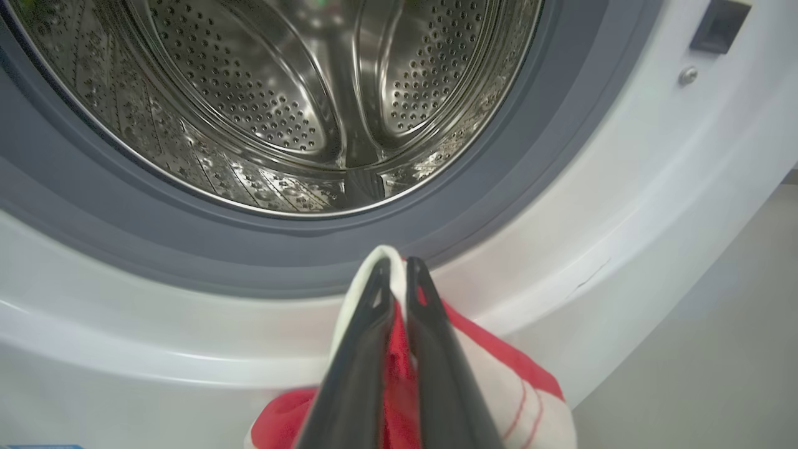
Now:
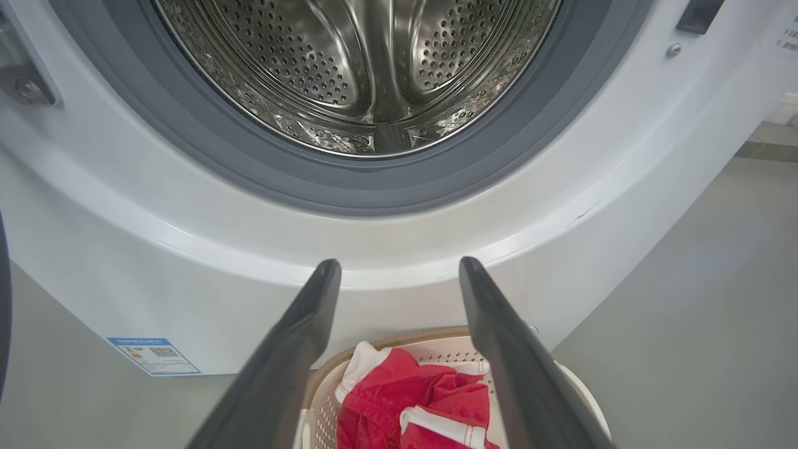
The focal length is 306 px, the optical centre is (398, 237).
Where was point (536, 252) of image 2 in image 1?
[530, 331]
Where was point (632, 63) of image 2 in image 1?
[635, 93]
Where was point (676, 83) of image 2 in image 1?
[692, 116]
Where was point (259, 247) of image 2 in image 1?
[171, 341]
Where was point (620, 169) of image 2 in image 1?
[629, 225]
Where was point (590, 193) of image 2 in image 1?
[593, 255]
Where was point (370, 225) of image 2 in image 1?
[312, 308]
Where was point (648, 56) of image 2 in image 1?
[655, 84]
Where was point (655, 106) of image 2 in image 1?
[667, 146]
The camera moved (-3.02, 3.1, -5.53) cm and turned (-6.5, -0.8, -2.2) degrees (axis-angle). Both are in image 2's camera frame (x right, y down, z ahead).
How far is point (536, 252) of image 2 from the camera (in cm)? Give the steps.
Same point in image 1: (530, 331)
Lens distortion: small
Without the rotation = (530, 331) rotated by (6.5, 0.8, 2.2) degrees = (528, 299)
Parallax in y = 299 - 252 = 47 px
Pixels from centre = 299 - 237 = 62 px
Depth = (focal length · move down - pixels from centre · move ahead) / parallax = (306 · 3.1 - 62 · (-5.53)) / 47 = (948.6 - (-342.86)) / 47 = 1291.46 / 47 = 27.5 cm
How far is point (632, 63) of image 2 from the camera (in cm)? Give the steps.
Same point in image 1: (635, 93)
Lens distortion: too large to triangulate
Estimated depth ≈ 18.9 cm
